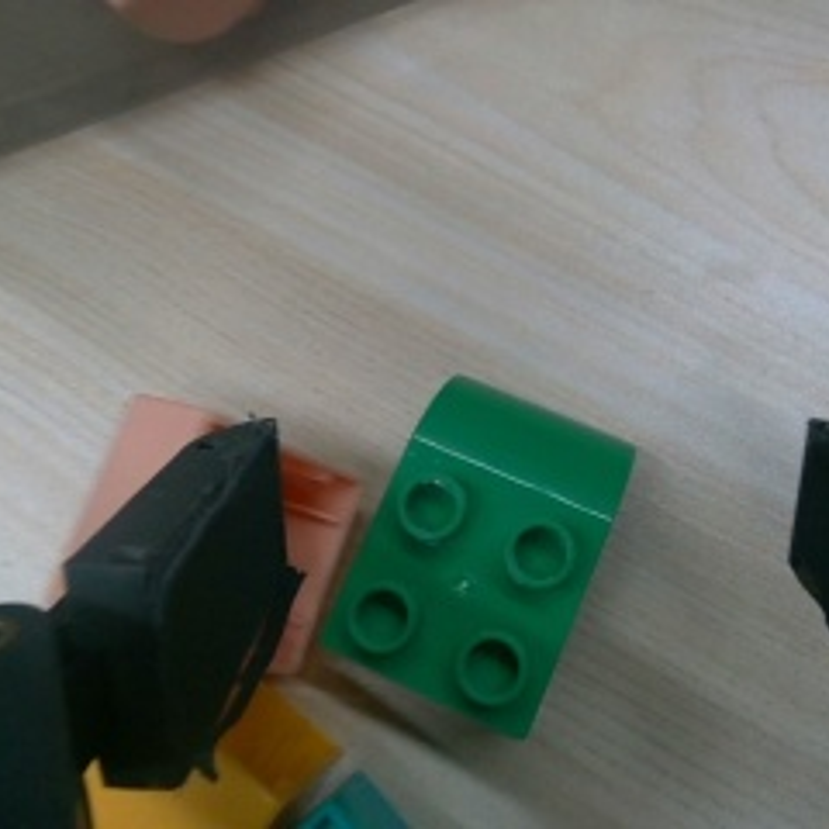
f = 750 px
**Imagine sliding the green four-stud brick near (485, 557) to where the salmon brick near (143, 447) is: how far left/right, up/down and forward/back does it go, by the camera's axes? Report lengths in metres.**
0.045 m to the left, 0.016 m up, 0.007 m back

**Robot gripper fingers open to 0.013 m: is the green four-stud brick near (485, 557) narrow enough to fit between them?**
no

